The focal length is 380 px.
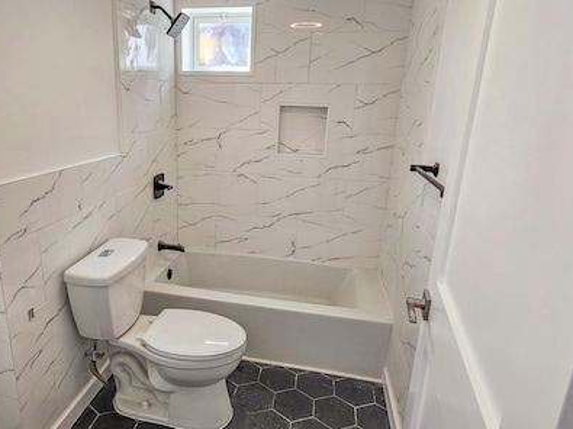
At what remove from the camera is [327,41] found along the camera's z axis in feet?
7.88

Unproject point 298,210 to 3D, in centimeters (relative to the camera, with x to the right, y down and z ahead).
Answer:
(7, -3, 272)

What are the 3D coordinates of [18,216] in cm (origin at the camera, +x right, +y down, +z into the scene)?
(-90, 1, 118)

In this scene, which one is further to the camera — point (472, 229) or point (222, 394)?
point (222, 394)

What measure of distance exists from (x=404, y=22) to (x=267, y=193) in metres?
1.31

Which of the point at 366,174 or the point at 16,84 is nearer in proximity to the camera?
the point at 16,84

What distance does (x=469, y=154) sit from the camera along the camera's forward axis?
0.86 metres

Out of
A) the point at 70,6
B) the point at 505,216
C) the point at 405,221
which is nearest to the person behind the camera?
the point at 505,216

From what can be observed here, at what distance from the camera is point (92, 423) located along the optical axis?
5.36ft

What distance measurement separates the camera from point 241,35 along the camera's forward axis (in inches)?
98.8

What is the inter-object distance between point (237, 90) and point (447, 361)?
2112 mm

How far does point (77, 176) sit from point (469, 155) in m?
1.38

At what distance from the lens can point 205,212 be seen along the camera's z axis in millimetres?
2759

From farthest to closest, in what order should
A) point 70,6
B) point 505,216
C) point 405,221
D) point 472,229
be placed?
point 405,221 > point 70,6 > point 472,229 > point 505,216

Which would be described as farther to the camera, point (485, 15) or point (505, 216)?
point (485, 15)

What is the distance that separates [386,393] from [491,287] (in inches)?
60.6

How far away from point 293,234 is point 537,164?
2.22 meters

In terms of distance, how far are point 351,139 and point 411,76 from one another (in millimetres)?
523

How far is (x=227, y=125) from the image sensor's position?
2.58 metres

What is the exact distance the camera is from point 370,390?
6.81 feet

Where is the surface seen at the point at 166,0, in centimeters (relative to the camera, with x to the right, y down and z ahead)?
(-73, -129, 224)

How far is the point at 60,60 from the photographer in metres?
1.33

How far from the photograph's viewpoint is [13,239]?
1.17 meters
